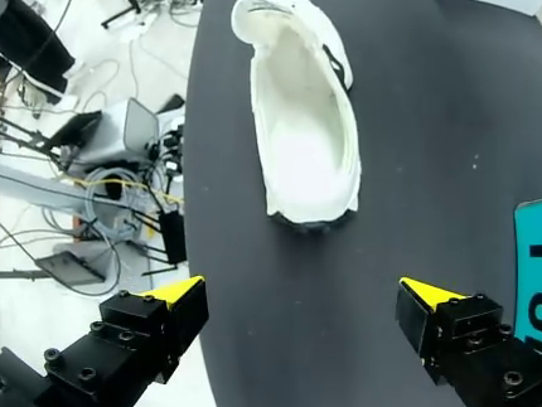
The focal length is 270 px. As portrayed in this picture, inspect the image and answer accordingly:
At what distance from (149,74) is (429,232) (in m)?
1.55

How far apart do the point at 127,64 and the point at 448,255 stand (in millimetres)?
1806

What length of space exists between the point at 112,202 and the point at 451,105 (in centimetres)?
112.6

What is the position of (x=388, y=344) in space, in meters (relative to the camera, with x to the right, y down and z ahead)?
(0.125, 0.160, 0.246)

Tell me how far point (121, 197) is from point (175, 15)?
1204 millimetres

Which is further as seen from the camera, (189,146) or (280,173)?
(189,146)

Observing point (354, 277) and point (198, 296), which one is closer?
point (198, 296)

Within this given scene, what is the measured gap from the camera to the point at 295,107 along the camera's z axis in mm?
221

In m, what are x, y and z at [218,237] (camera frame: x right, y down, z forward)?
(-0.059, 0.038, 0.294)

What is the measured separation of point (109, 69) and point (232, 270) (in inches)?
70.05

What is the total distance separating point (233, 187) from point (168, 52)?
1421 millimetres

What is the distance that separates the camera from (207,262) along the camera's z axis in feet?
0.96

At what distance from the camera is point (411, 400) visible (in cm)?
22.9

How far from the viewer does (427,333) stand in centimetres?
7.0

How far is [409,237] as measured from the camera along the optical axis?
25.7 centimetres

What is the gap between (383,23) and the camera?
29.2 cm

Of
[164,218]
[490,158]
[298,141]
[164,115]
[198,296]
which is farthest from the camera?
[164,115]

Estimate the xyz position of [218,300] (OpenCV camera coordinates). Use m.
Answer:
(-0.061, 0.110, 0.287)

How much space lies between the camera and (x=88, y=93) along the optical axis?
4.544ft

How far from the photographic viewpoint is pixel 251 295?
0.920 ft

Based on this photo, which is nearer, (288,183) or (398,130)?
(288,183)

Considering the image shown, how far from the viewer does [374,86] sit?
11.14 inches

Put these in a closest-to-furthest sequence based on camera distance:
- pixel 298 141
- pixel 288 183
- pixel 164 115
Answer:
pixel 288 183 → pixel 298 141 → pixel 164 115
